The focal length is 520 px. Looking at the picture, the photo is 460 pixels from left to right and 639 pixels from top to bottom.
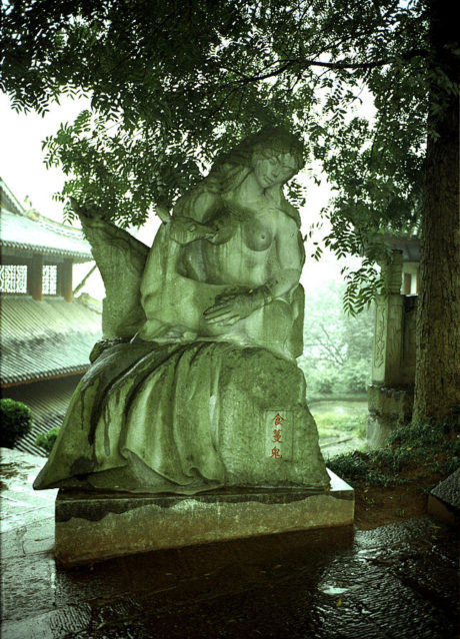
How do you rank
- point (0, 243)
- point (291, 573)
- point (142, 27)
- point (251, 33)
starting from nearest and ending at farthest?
1. point (291, 573)
2. point (142, 27)
3. point (251, 33)
4. point (0, 243)

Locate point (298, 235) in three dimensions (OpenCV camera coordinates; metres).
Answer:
(0.42, -0.52, 3.22)

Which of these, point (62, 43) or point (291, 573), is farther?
point (62, 43)

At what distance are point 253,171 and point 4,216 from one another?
1294 centimetres

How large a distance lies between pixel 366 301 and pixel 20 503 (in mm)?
3975

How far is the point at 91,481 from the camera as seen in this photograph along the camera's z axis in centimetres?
277

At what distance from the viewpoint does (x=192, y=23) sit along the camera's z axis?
3.94 meters

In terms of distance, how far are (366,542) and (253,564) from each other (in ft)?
2.25

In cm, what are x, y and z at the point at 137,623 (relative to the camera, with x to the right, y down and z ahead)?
(-36, 120, 204)

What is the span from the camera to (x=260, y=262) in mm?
3148

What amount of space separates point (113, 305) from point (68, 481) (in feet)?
3.57

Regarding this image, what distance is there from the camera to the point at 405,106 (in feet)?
17.1

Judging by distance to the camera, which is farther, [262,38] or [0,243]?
[0,243]

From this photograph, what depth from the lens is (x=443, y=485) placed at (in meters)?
3.25

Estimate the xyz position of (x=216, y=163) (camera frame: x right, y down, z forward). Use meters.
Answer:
(-0.09, -1.00, 3.30)

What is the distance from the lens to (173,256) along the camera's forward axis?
303 centimetres

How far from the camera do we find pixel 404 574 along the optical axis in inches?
96.8

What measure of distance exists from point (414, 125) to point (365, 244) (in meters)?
1.24

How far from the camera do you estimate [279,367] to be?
2955mm

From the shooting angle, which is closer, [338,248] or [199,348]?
[199,348]

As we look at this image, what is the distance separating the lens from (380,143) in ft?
17.0

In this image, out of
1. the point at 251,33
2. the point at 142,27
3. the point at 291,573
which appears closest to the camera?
the point at 291,573

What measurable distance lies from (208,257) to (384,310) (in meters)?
5.24
